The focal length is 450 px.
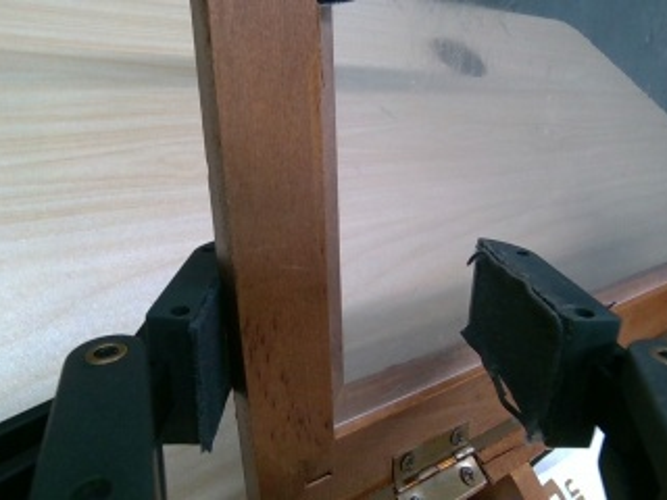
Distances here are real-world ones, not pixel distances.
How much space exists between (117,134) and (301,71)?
15.6 cm

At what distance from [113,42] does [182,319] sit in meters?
0.215

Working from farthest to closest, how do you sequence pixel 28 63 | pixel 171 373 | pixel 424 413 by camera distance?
1. pixel 28 63
2. pixel 424 413
3. pixel 171 373

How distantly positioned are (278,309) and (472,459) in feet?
0.197

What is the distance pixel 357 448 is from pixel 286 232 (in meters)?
0.042

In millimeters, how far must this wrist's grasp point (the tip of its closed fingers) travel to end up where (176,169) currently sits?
117

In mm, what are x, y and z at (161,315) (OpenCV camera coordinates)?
(-25, 10, 66)

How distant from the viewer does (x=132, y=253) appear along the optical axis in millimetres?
163

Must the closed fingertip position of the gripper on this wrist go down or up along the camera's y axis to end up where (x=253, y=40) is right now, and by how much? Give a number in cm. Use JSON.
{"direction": "up", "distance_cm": 3.7}

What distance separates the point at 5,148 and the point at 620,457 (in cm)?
20.7

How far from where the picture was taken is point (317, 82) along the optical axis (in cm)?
6.7

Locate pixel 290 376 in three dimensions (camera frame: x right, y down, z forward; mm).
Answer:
(-7, 21, 75)

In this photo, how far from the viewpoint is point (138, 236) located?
16.8 cm

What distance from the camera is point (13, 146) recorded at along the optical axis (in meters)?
0.170

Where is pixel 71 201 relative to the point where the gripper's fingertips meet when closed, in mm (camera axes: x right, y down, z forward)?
(-105, -26, 52)

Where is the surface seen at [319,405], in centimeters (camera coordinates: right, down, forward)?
(-0.2, 2.7, 7.8)

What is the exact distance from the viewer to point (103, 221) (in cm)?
16.6

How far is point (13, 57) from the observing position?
7.69 inches

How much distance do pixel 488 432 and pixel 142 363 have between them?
0.076 m

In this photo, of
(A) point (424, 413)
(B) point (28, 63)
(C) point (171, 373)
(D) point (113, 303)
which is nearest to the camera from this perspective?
(C) point (171, 373)

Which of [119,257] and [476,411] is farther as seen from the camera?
[119,257]

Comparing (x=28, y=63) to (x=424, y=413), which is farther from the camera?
(x=28, y=63)

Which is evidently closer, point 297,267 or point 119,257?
point 297,267

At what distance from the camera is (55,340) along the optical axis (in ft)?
0.450

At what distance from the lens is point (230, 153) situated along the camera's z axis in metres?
0.065

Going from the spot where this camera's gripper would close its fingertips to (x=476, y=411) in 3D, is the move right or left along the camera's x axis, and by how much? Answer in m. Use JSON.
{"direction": "right", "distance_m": 0.023}

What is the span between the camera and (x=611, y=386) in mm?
67
